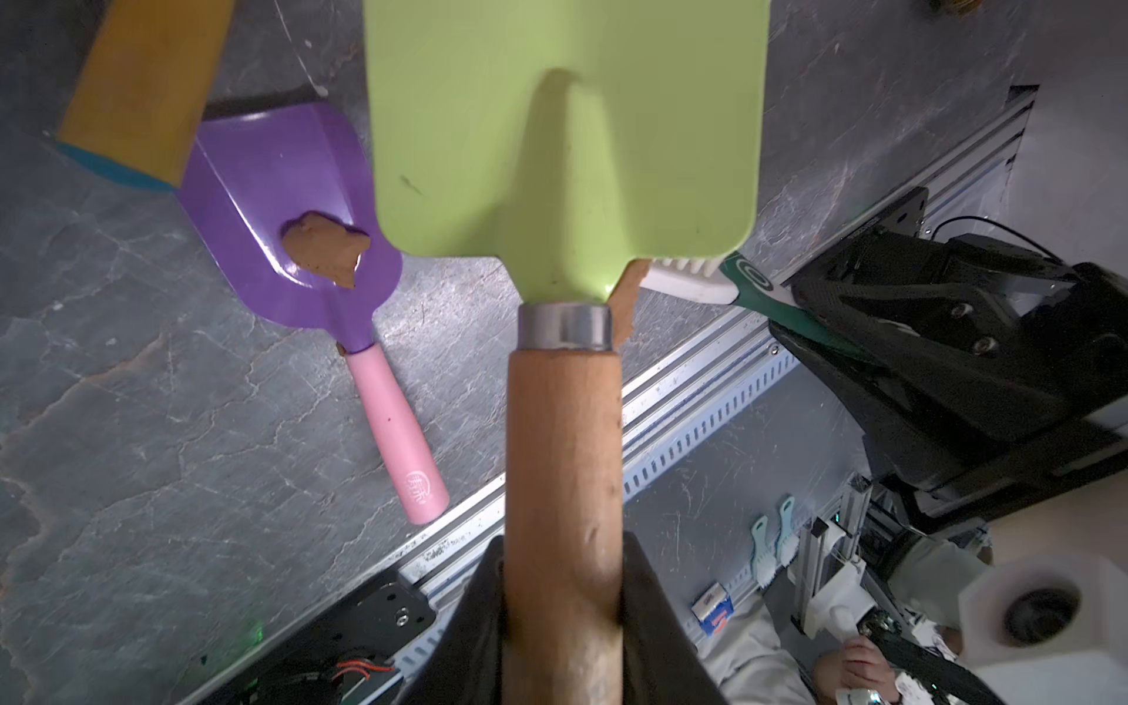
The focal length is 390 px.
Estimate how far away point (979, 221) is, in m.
0.51
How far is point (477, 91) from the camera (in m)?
0.07
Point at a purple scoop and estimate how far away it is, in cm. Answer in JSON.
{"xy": [276, 165], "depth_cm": 16.0}
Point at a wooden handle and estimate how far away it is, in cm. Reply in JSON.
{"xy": [561, 664], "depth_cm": 5.9}
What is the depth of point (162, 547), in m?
0.20
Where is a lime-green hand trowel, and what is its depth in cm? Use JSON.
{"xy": [566, 121], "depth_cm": 6.8}
